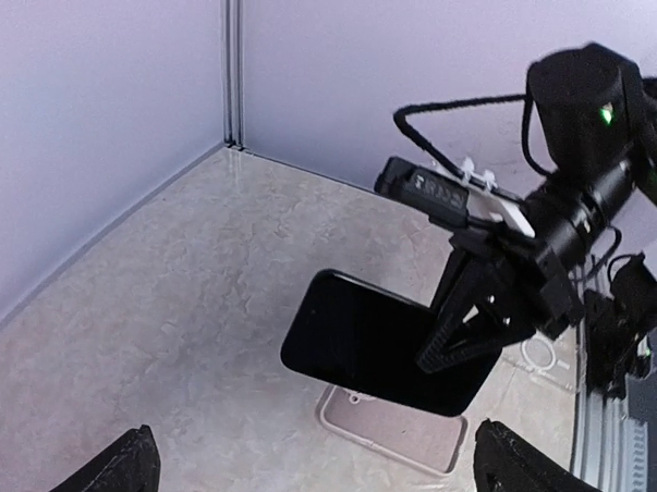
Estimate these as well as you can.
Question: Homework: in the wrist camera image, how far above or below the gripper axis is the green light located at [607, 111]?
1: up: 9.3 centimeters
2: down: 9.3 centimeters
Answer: 1

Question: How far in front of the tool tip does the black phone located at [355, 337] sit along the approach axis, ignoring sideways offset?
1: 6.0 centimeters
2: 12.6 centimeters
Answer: 2

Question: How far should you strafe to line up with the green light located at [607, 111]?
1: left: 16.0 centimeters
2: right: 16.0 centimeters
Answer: 2

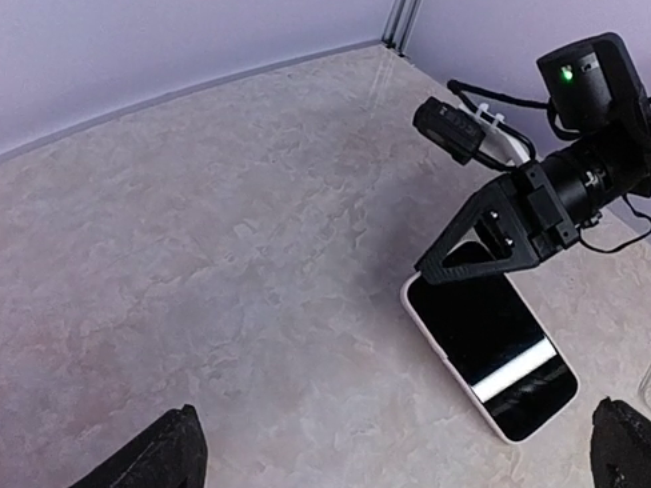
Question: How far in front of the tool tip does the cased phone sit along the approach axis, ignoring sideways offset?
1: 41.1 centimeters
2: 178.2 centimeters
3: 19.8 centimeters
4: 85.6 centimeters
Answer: 3

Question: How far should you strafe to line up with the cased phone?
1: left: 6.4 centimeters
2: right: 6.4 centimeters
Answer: 2

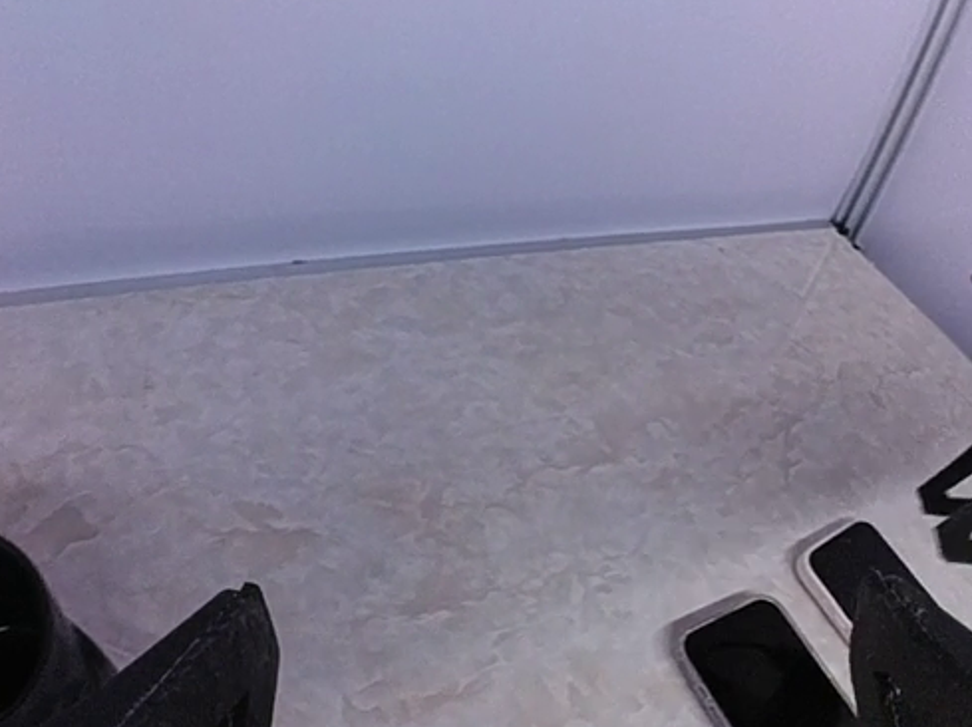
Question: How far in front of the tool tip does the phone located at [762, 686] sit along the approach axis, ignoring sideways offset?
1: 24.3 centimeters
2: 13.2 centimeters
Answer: 2

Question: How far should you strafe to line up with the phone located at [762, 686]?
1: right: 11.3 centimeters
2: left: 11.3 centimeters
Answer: 1

